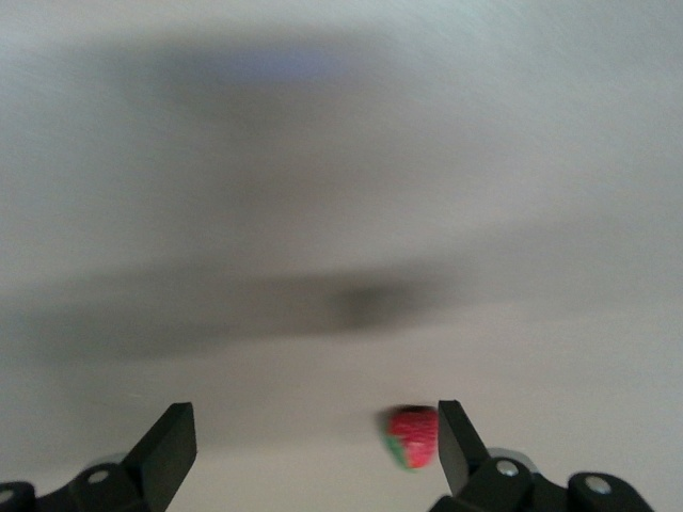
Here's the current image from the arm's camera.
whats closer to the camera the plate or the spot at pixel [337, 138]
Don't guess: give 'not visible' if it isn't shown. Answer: not visible
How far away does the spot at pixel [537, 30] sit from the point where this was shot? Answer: 157 mm
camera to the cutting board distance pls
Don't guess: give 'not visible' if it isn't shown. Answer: not visible
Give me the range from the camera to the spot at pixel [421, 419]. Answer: 238 mm
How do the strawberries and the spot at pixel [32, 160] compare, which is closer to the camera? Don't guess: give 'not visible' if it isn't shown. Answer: The spot at pixel [32, 160]
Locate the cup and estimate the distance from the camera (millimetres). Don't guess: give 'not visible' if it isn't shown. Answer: not visible
